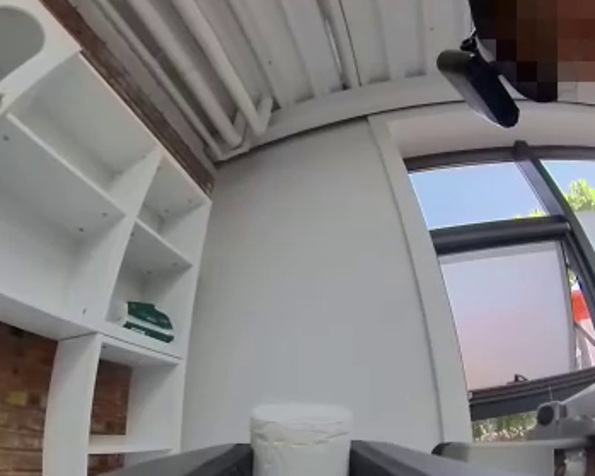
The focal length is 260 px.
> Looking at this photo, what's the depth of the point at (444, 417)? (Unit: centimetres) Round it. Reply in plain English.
Around 59 centimetres.
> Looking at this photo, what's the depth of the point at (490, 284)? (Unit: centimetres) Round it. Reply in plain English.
Around 121 centimetres.
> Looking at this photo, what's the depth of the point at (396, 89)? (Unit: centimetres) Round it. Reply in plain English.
Around 159 centimetres.
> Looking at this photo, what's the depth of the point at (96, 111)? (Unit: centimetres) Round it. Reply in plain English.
Around 70 centimetres.
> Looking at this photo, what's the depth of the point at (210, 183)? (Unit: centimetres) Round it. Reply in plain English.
Around 180 centimetres.
